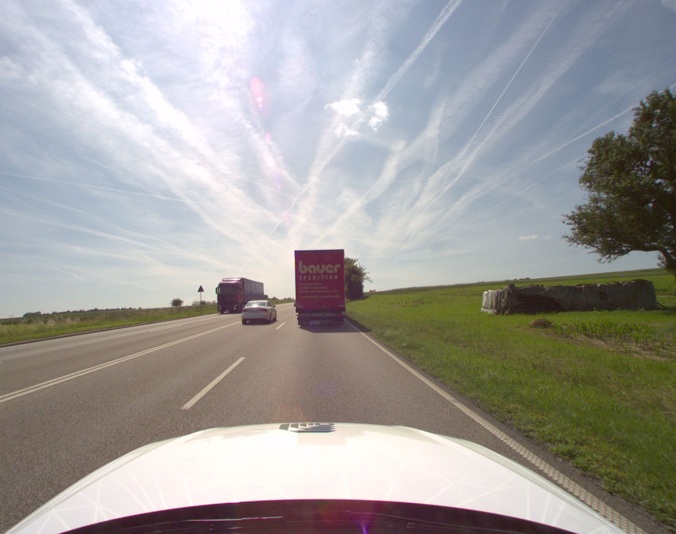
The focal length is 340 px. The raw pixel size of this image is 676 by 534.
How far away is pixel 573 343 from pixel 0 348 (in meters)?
19.2

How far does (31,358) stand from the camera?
8.44 metres

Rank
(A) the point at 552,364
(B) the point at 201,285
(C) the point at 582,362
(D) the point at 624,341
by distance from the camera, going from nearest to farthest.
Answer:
(A) the point at 552,364
(C) the point at 582,362
(D) the point at 624,341
(B) the point at 201,285

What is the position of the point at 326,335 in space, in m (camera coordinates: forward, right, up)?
(12.85, -0.51, -2.63)

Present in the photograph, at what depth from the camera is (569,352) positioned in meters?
8.29

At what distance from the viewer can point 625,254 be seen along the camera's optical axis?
21304 millimetres

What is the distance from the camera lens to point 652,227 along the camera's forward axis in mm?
22512

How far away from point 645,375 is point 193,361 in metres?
8.86

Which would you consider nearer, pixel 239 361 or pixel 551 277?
pixel 239 361

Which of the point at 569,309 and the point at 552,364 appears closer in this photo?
the point at 552,364

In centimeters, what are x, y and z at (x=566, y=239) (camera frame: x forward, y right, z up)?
(2572, 1572, 178)

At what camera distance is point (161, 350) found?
9467 mm

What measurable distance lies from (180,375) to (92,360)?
3698mm

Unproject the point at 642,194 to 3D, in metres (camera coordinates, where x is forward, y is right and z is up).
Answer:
(20.58, 16.22, 3.73)

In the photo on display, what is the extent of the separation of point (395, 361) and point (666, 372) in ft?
14.8

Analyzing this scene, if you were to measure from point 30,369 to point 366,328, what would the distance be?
1170cm

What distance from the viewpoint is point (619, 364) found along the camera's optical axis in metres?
6.69

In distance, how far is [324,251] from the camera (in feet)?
55.9

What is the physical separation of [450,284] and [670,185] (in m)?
65.7

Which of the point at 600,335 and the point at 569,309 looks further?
the point at 569,309

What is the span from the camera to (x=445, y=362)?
742 cm

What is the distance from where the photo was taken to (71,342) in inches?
474

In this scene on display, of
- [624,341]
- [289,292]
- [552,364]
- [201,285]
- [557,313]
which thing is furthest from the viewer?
[201,285]
